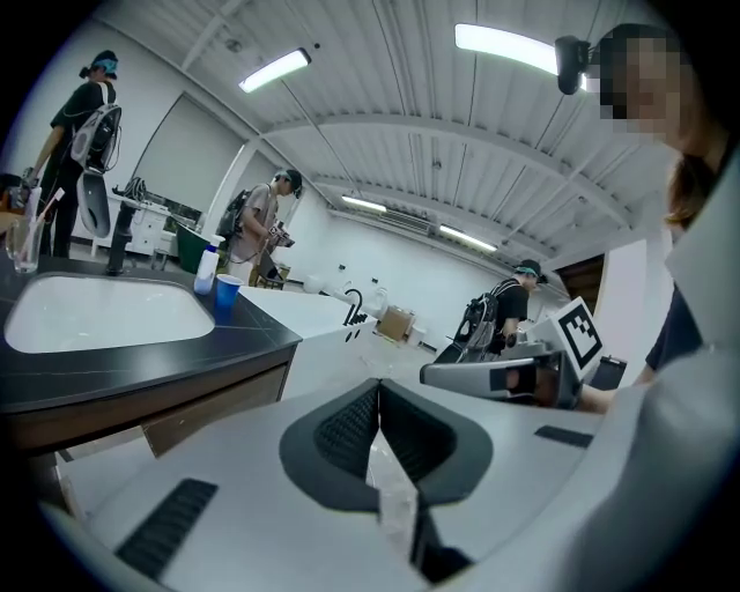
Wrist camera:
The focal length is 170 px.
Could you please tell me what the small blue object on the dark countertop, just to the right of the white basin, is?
It is a blue cup.
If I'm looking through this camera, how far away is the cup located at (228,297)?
1.3 feet
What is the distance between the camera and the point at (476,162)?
5.6 feet
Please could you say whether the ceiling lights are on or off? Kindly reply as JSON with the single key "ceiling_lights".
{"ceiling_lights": "on"}
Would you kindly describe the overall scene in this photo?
The photo shows a large white room with a ribbed, arched ceiling, seen through a wide-angle lens with a gripper in the foreground. Several people wearing headgear are in the room, and some of them carry backpacks. On the left is a dark counter with a white sink set into it.
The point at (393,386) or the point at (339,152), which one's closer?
The point at (393,386)
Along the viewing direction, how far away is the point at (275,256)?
13.5 feet
